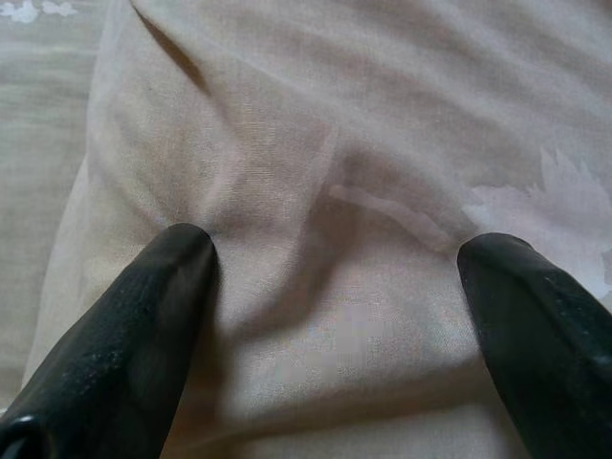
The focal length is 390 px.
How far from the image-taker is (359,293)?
0.098 metres

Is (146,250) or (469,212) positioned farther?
(469,212)

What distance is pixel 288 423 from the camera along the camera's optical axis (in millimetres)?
89

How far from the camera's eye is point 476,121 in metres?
0.114

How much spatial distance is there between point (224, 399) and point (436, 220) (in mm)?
69

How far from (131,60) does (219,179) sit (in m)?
0.046

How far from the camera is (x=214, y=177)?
0.095 m

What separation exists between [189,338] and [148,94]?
66 millimetres

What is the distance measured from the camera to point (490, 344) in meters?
0.085

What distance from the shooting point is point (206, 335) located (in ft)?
0.287

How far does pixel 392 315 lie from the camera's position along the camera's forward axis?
95 mm

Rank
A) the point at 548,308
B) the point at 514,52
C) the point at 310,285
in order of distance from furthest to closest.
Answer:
the point at 514,52
the point at 310,285
the point at 548,308

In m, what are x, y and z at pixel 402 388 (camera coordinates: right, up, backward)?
(0.022, -0.038, -0.092)

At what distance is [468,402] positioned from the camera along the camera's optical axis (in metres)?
0.093

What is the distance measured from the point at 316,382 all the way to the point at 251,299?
0.079 ft

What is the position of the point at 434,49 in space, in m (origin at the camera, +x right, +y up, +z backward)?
(0.038, 0.054, -0.115)

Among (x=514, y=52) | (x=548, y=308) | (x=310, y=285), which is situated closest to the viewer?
(x=548, y=308)

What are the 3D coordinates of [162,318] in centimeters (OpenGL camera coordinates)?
(-2.6, -1.6, -6.7)

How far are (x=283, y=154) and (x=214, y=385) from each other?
0.056m

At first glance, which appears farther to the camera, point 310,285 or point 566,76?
point 566,76

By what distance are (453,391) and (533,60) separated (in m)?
0.104

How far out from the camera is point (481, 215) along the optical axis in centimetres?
10.7

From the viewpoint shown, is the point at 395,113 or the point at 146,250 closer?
the point at 146,250
